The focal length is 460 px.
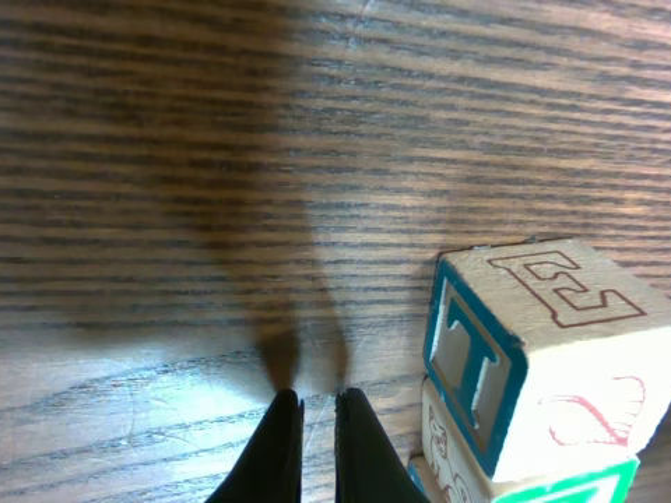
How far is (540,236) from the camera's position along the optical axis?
0.09 meters

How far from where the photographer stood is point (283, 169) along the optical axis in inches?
2.87

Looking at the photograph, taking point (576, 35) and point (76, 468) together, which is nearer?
point (576, 35)

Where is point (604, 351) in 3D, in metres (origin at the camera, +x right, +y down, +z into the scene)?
(0.039, 0.015, 0.068)

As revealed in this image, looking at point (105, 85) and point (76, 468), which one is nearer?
point (105, 85)

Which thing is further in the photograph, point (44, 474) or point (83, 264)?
point (44, 474)

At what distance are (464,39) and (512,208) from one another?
0.109 ft

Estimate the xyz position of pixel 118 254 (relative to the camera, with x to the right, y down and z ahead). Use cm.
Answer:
(-3.6, 0.1, 7.3)

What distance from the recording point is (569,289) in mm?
78

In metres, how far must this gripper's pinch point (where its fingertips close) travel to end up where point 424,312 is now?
0.03

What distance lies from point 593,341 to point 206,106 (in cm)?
6.6

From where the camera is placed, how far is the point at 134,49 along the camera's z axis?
59mm

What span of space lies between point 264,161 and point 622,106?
64 mm

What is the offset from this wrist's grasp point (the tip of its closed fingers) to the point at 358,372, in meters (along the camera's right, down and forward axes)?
(0.011, -0.007, 0.006)

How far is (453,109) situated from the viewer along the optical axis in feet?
0.25

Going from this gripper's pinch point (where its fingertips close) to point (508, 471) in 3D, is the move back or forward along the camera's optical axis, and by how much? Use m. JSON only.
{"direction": "back", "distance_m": 0.017}

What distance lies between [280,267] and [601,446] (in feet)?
0.21

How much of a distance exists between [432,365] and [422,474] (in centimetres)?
3.9

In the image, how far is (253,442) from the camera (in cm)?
7.0

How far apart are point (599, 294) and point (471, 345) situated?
0.02 metres

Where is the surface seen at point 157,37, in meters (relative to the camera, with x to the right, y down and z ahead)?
(-0.024, -0.029, 0.059)

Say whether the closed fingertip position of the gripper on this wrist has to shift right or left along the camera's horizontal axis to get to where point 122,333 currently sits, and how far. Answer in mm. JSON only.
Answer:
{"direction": "left", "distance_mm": 33}

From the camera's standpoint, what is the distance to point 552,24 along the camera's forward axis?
2.83 inches

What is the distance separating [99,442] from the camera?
3.66 inches

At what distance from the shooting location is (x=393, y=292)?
9.1 cm
